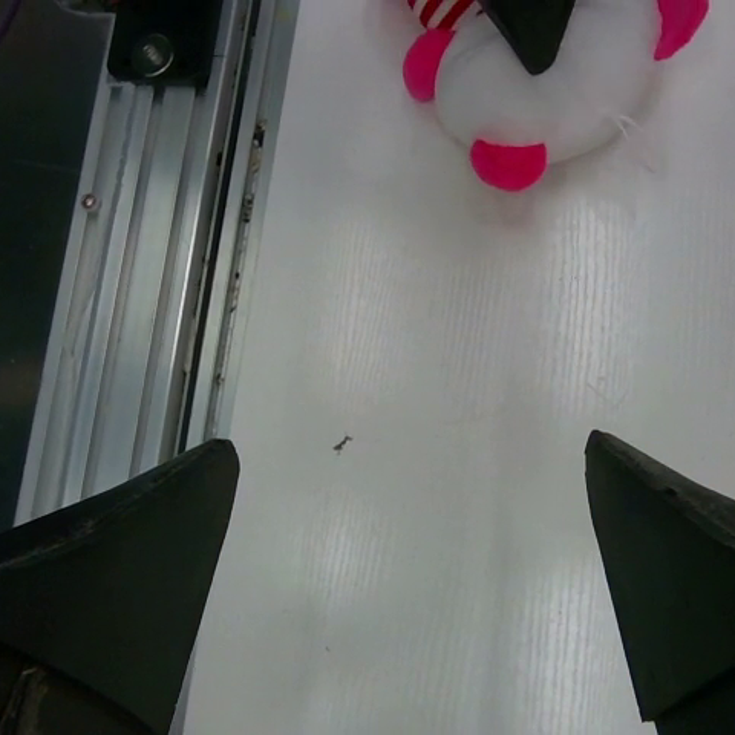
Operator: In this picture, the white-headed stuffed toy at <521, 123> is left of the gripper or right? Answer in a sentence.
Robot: With the gripper as reference, the white-headed stuffed toy at <521, 123> sits to the right.
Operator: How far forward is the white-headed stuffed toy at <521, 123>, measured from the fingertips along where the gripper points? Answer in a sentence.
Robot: The axial distance from the jaws to the white-headed stuffed toy at <521, 123> is 223 mm.
